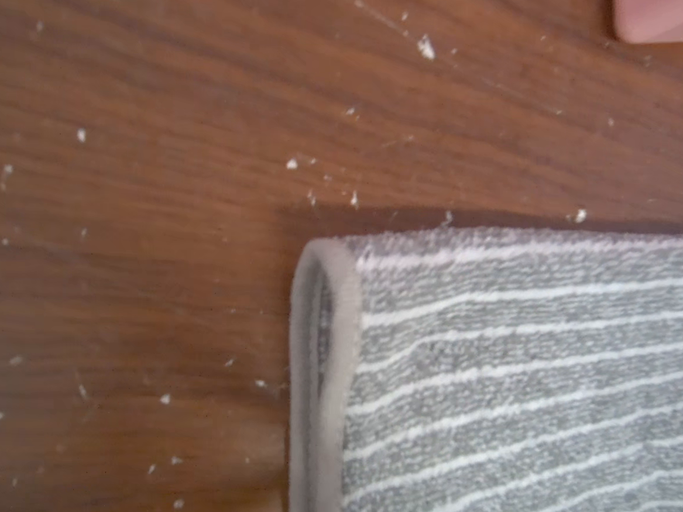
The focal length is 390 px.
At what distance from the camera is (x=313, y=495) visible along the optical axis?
0.10m

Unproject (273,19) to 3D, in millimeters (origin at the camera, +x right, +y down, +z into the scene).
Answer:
(-20, -63, 118)

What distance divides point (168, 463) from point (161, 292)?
1.72 inches

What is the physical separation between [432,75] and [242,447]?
0.13 m

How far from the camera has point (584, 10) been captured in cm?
17.7

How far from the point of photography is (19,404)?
81mm

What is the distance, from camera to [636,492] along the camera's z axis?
0.554 ft

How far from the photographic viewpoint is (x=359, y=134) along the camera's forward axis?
5.08 inches

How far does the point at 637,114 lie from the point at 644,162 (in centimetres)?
1.9

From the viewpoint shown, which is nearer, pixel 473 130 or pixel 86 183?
pixel 86 183

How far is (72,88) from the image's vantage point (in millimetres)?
94

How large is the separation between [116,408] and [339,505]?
0.07 metres

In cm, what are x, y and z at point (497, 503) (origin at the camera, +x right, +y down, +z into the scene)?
(5.2, 8.0, 13.5)

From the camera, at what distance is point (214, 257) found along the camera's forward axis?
0.356 ft

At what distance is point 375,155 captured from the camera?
131mm

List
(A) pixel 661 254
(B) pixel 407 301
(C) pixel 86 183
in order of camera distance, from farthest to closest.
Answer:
(A) pixel 661 254
(B) pixel 407 301
(C) pixel 86 183

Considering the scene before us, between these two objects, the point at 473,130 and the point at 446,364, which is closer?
the point at 446,364

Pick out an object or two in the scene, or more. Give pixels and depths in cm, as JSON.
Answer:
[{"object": "dishcloth", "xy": [576, 398], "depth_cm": 15.8}]
